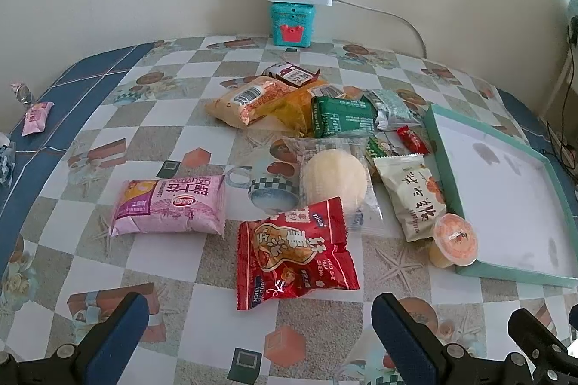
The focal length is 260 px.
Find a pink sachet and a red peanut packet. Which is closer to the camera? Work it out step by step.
Pink sachet: pixel (189, 204), depth ≈ 19.7 cm
Red peanut packet: pixel (292, 252), depth ≈ 16.7 cm
Depths: 16.7 < 19.7
Answer: red peanut packet
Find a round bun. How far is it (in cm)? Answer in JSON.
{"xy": [332, 173], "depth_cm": 20.0}
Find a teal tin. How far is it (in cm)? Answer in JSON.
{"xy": [292, 19], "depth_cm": 36.8}
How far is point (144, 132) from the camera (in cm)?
29.9
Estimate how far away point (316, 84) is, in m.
0.271
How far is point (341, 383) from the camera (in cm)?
15.5
